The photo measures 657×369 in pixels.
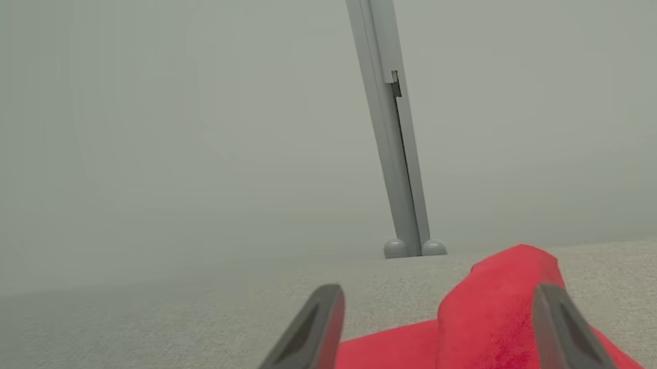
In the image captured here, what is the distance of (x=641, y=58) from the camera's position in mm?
558

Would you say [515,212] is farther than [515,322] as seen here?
Yes

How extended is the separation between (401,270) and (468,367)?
0.225 m

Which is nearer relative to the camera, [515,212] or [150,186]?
[515,212]

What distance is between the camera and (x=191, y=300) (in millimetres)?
462

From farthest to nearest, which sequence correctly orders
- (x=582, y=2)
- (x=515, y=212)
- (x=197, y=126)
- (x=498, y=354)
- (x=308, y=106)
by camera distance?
(x=197, y=126) → (x=308, y=106) → (x=515, y=212) → (x=582, y=2) → (x=498, y=354)

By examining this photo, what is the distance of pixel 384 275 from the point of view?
41.6 centimetres

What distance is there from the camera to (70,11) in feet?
2.687

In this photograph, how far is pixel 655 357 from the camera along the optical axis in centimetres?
23.9

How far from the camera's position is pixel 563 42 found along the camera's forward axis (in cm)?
58.6

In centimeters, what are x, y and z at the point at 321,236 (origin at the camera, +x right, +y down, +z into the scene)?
(-1.2, 9.1, 82.6)

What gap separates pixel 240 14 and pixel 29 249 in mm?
663

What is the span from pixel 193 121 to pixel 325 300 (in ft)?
2.499

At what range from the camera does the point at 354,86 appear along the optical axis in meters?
0.717

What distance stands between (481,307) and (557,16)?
502 mm

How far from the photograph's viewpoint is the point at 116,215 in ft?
3.086

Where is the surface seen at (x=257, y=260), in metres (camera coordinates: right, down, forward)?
(-0.125, 0.138, 0.878)

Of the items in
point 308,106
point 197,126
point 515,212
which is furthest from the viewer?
point 197,126

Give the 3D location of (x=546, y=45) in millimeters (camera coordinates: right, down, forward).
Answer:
(281, -184, 595)

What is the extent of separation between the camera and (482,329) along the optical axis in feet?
0.682

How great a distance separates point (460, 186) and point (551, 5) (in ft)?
0.884

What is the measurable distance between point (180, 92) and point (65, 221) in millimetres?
378

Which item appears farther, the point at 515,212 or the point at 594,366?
the point at 515,212
